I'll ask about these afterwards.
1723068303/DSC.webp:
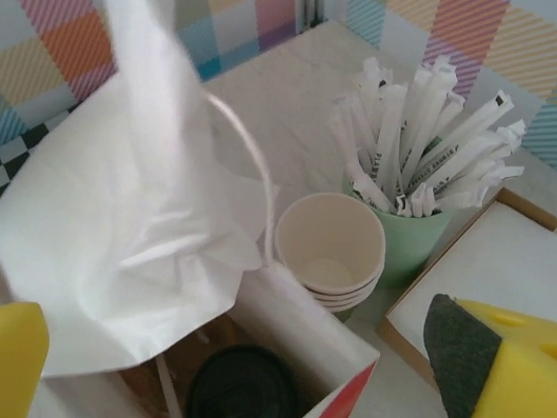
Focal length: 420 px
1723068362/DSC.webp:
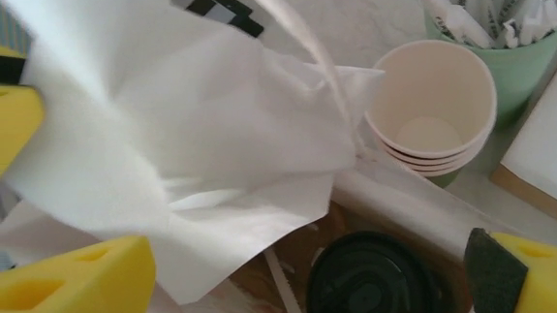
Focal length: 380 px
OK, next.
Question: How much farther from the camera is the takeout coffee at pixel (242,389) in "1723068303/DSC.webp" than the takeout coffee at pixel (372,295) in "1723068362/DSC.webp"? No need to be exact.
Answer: 6 cm

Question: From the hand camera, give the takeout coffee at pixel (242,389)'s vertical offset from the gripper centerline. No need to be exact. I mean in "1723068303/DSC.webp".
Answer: 21 cm down

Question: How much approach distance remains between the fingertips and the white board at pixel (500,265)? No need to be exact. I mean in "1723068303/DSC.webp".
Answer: roughly 26 cm

